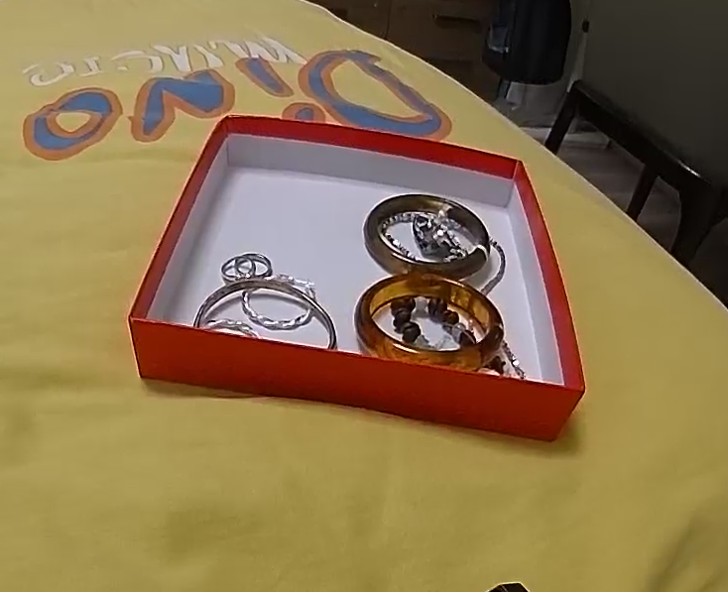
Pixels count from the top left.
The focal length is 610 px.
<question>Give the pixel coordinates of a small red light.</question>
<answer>no small red light in view</answer>
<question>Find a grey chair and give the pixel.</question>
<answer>column 689, row 60</answer>
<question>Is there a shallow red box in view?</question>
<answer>yes</answer>
